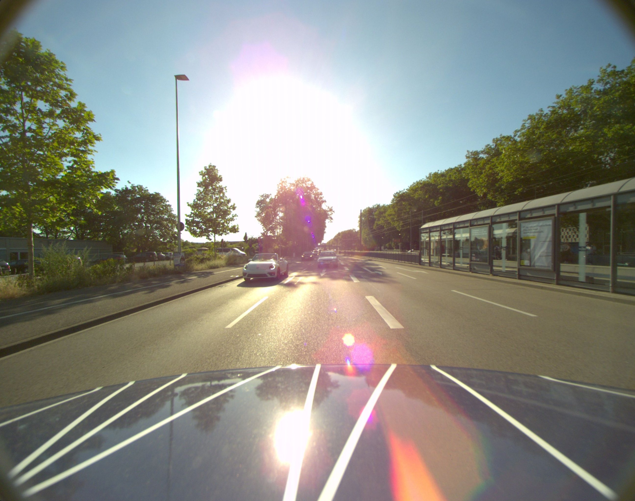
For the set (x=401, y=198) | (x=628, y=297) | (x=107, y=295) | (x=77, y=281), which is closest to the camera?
(x=628, y=297)

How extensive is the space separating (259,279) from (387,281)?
633 cm

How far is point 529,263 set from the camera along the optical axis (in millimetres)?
8365

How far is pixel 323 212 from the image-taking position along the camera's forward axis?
173ft

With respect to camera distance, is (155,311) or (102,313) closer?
(102,313)

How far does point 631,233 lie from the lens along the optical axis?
23.1m

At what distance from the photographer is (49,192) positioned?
291 inches

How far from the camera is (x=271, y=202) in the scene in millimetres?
49399

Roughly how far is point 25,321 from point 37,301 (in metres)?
2.42

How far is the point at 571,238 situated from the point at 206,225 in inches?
2871

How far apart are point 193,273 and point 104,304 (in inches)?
302

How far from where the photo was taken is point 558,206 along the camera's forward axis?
747 centimetres

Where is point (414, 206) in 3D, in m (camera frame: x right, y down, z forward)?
(22.36, -10.88, 51.96)

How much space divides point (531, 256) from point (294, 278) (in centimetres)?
1064

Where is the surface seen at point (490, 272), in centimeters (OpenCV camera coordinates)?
(791, 88, 1028)

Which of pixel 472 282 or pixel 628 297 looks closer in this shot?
pixel 628 297

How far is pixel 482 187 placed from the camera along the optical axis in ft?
97.9

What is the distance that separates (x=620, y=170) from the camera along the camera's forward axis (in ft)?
66.0

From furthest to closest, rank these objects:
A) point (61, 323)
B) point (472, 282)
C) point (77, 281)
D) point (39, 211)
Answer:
point (472, 282), point (77, 281), point (39, 211), point (61, 323)

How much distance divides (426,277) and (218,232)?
55.3ft

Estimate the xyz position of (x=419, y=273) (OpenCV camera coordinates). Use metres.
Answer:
(6.19, 1.28, 13.67)

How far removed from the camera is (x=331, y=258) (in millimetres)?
19829

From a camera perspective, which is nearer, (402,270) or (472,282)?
(472,282)
